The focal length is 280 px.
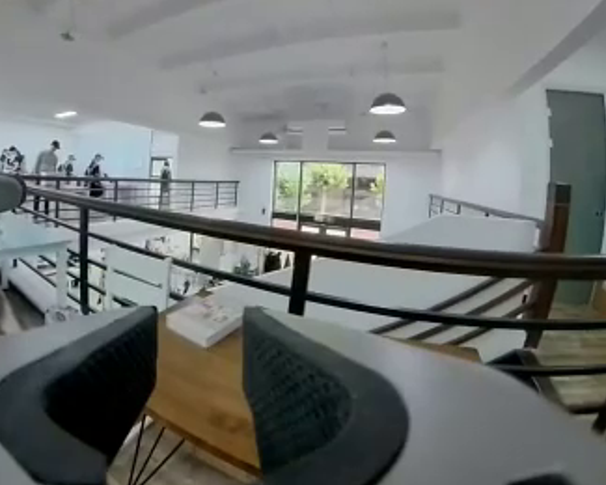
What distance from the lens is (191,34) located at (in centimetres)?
388.8

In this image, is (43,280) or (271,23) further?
(271,23)

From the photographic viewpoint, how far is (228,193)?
684.8 centimetres

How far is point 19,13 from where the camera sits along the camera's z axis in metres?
1.781

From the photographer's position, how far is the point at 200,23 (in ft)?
11.757

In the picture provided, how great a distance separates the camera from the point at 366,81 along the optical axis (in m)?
5.993

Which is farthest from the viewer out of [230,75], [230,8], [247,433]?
[230,75]

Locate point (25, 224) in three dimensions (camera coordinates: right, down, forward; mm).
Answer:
(-1972, -15, 1400)

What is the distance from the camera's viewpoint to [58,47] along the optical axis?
299.7 centimetres

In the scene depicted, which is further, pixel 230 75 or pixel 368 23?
pixel 230 75

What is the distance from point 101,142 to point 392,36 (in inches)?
246.90

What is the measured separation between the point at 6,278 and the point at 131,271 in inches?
81.06

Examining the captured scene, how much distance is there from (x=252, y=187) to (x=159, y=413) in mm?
6795

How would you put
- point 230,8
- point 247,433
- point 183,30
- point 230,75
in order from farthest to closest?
1. point 230,75
2. point 183,30
3. point 230,8
4. point 247,433

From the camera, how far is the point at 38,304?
5.382 feet

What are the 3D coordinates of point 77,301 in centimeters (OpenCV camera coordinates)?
(-157.6, 52.9, 164.4)

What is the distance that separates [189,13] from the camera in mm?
3248

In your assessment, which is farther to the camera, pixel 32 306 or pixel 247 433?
pixel 32 306

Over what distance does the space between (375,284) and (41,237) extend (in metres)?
2.567

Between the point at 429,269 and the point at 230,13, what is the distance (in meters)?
4.617

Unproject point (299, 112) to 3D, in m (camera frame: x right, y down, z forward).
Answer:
(0.049, -3.210, 6.754)

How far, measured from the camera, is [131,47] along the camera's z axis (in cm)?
400.4

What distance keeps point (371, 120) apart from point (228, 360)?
7.086m
